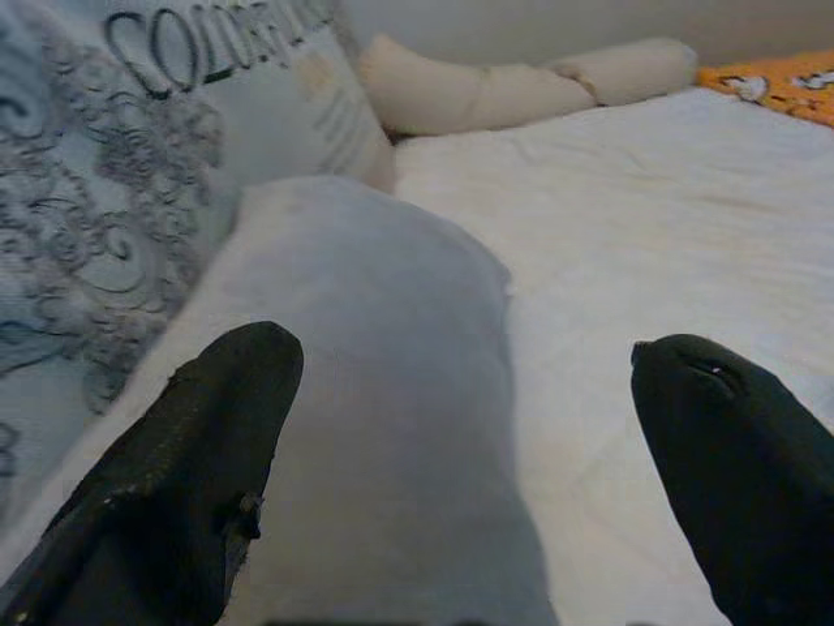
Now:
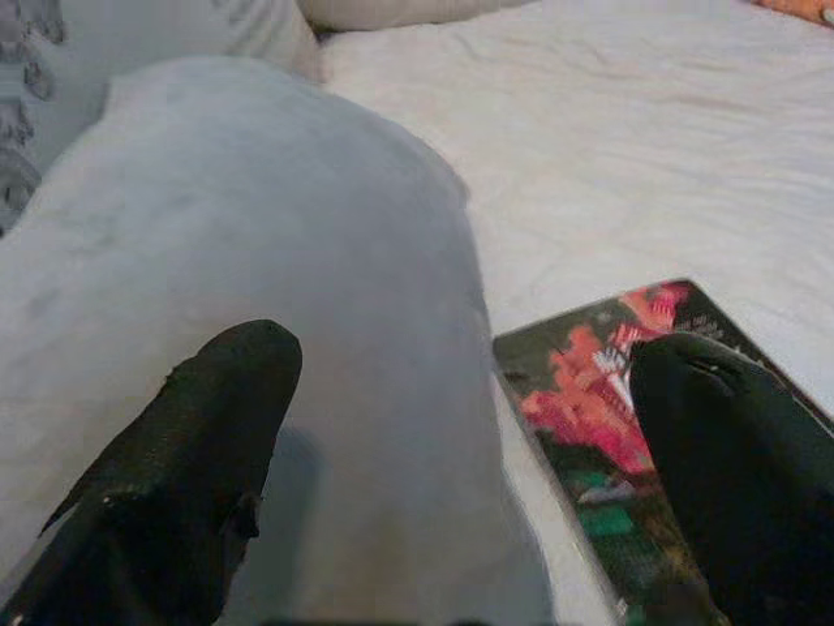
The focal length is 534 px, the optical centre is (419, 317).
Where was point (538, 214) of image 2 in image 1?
[573, 296]
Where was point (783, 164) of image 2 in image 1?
[796, 258]
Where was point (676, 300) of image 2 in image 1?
hidden
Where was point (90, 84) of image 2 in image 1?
[232, 193]
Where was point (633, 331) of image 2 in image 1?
hidden
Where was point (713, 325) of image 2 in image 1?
hidden
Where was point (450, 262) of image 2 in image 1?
[491, 329]
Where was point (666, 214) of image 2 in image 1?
[685, 298]
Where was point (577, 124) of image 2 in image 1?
[613, 219]
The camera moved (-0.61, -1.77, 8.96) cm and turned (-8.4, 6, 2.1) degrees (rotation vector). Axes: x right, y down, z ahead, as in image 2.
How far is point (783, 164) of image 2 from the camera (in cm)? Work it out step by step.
Match in image 1: (796, 258)
Lens distortion: small
Corrected for the turn = (796, 258) rotated by (8.4, -6, -2.1) degrees = (723, 171)
Disparity in x = 723 - 783 = -60 px
Pixels from centre = 723 - 419 = 304 px
Depth = (focal length * move right - pixels from centre * move ahead) / disparity = (534 * (-0.61) - 304 * 8.96) / (-60) = (-325.74 - 2723.84) / (-60) = -3049.58 / (-60) = 50.8 cm
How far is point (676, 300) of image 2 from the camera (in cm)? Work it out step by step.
Match in image 1: hidden, so can't triangulate
Depth ≈ 35.7 cm
